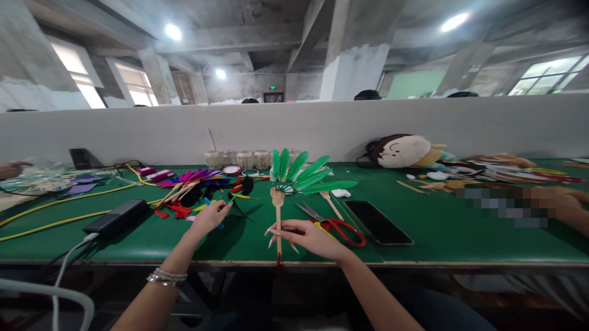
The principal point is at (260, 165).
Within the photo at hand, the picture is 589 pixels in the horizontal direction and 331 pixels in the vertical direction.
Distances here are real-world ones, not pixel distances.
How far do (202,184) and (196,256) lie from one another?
336mm

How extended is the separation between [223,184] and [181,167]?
16.64 inches

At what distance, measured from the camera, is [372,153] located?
72.1 centimetres

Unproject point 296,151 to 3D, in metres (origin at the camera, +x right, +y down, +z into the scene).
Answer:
(0.178, -0.090, 0.725)

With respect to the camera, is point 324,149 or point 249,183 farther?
point 324,149

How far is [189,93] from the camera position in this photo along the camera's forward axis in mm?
6476

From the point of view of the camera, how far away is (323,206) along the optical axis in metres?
0.447

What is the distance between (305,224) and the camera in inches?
10.48

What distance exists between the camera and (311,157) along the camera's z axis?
2.521ft

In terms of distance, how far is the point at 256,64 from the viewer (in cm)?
511.1

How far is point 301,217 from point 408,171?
2.131ft

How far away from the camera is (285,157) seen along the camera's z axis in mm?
295

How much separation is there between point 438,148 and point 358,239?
71.6 centimetres

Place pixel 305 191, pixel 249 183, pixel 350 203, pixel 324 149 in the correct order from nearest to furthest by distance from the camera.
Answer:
pixel 305 191, pixel 350 203, pixel 249 183, pixel 324 149

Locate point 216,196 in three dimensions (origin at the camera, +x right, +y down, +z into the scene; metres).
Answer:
(-0.162, 0.148, 0.520)

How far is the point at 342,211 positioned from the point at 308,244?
23.6 centimetres

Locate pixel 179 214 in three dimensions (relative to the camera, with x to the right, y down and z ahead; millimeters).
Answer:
(-243, 196, 431)

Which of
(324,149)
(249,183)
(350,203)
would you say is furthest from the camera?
(324,149)

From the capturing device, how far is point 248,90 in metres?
6.663

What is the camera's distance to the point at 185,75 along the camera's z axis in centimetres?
565.0

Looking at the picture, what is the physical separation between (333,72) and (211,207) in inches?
89.90

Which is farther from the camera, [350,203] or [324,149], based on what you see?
[324,149]

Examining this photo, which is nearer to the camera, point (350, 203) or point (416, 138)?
point (350, 203)
